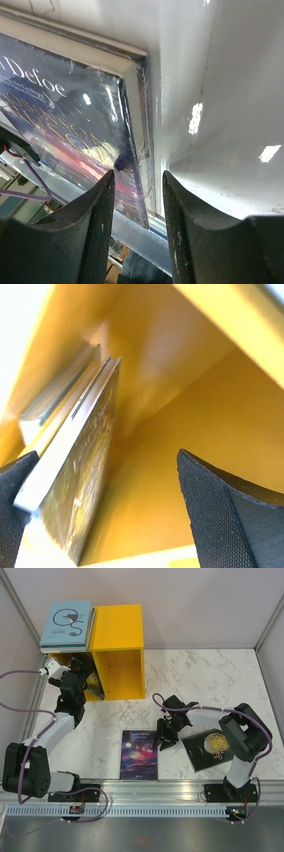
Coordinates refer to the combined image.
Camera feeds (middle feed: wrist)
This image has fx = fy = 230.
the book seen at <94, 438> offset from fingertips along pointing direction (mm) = 23
